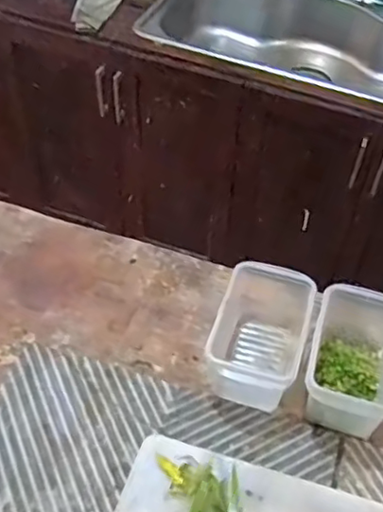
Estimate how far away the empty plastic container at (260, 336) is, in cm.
72.6
